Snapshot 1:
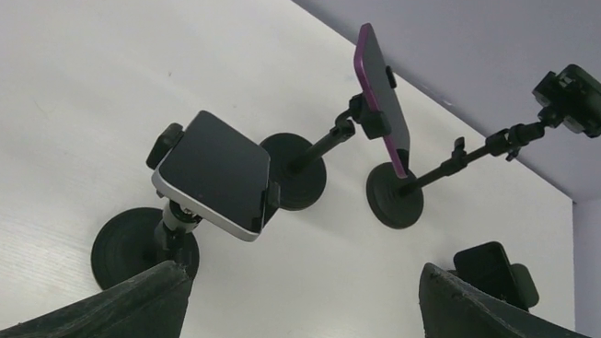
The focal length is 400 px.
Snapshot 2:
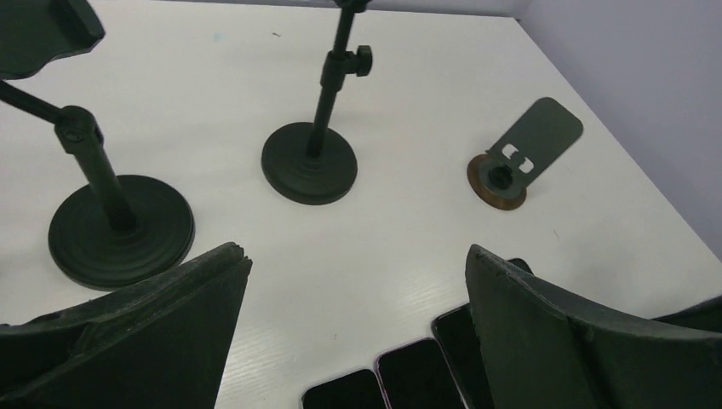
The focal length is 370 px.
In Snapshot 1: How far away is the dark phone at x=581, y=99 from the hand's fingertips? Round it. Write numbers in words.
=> sixteen inches
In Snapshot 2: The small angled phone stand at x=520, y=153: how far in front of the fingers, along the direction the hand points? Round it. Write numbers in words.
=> ten inches
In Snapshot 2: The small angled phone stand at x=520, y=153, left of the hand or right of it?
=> right
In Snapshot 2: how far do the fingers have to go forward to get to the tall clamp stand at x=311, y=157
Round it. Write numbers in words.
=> nine inches
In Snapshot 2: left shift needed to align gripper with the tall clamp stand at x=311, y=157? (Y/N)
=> Y
